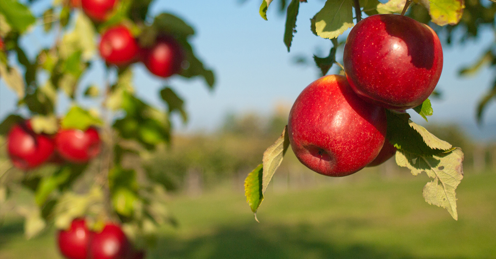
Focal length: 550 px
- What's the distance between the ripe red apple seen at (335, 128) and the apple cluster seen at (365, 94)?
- about 1.6 inches
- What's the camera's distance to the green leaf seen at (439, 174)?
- about 16.8 inches
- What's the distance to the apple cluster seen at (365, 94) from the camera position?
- about 15.9 inches
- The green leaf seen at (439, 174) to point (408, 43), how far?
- about 4.3 inches
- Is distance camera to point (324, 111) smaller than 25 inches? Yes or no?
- yes
